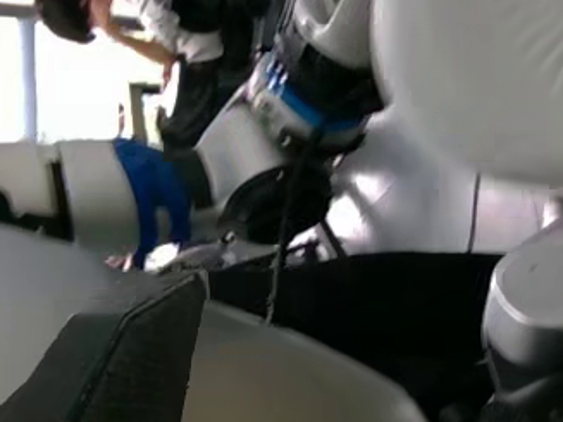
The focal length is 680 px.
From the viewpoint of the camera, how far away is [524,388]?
380mm

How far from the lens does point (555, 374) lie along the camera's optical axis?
38.6 cm

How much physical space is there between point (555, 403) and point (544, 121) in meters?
0.334

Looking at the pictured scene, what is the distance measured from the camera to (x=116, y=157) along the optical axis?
1.198ft

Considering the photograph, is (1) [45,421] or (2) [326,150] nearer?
(1) [45,421]

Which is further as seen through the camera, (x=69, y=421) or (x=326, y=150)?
(x=326, y=150)

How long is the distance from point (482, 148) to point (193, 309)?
0.050 metres

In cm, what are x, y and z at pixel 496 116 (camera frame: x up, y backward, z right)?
(1.1, -7.4, 2.5)

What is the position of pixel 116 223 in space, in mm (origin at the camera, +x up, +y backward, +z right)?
(-7, -358, -83)

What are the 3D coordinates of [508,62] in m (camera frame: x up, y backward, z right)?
(0.016, -0.072, 0.025)

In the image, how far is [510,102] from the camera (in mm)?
74

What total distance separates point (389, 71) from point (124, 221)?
29.8 cm

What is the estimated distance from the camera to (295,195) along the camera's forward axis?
37.9 centimetres

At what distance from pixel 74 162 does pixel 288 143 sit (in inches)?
4.23

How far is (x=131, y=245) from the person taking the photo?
0.365 m

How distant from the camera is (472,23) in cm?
7.1

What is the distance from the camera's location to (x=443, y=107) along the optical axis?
2.97 inches

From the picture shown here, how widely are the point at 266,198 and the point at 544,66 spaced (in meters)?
0.308

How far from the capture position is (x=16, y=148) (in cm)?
35.1

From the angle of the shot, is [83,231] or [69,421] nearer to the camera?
[69,421]

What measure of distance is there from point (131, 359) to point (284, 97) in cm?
28.2
